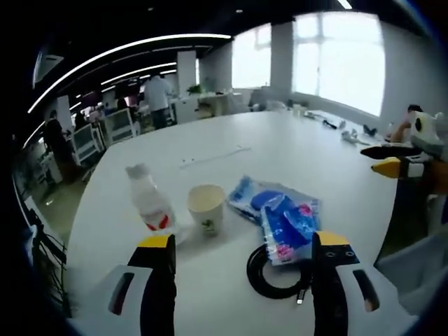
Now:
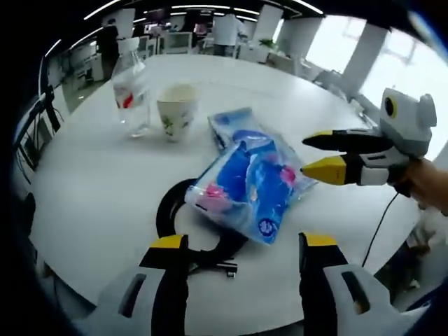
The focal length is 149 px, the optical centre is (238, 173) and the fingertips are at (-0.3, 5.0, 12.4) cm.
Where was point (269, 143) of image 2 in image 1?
[284, 197]
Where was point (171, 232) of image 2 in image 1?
[272, 288]
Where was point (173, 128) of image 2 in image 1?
[214, 225]
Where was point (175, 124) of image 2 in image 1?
[215, 222]
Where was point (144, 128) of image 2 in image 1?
[182, 233]
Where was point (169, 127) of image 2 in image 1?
[210, 226]
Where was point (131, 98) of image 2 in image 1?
[167, 218]
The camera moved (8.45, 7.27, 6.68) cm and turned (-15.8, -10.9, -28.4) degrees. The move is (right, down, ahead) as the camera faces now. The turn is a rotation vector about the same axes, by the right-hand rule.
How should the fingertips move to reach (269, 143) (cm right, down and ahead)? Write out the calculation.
Same point in image 1: (284, 197)
Lens distortion: too large to triangulate
Depth by eye ≈ 20.5 cm
Right of the camera = (x - centre x) * depth / focal length = (269 - 238) * 20.5 / 149 = 4.3 cm
Down from the camera = (y - centre y) * depth / focal length = (143 - 173) * 20.5 / 149 = -4.1 cm
From the fingertips = (right, down, depth) - fingertips = (4.3, -4.1, 20.5) - (-0.3, 5.0, 12.4) = (4.6, -9.1, 8.1) cm
If I closed now, would that point be between the fingertips? no
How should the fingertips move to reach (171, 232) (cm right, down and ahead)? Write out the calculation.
Same point in image 1: (272, 288)
Lens distortion: significant, but it mostly cancels in the depth
With the camera's turn undone = (272, 288) rotated by (15.8, 10.9, 28.4) degrees = (251, 244)
Disparity in x = 251 - 171 = 80 px
Pixels from centre = 251 - 238 = 13 px
Depth = (focal length * move right - pixels from centre * move ahead) / disparity = (149 * 8.45 - 13 * 6.68) / 80 = (1259.05 - 86.84) / 80 = 1172.21 / 80 = 14.7 cm
Right of the camera ≈ -7.6 cm
Down from the camera ≈ 6.7 cm
From the fingertips = (right, down, depth) - fingertips = (-7.6, 6.7, 14.7) - (-0.3, 5.0, 12.4) = (-7.3, 1.7, 2.3) cm
If I closed now, would that point be between the fingertips? no
